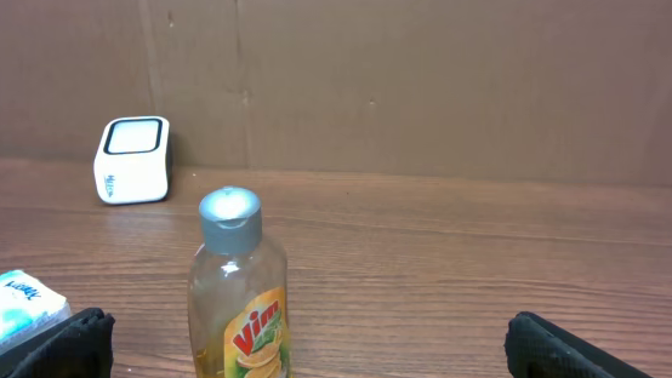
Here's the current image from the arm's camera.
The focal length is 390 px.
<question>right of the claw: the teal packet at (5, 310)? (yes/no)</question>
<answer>No.</answer>
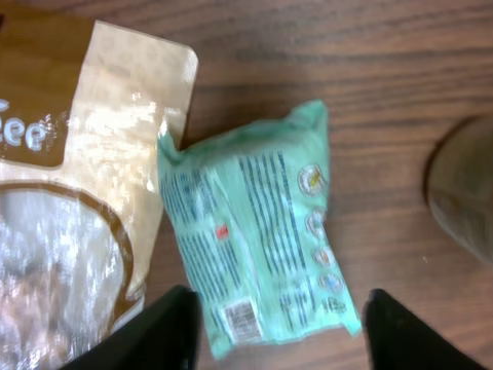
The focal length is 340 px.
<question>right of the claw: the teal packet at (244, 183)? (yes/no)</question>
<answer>No.</answer>
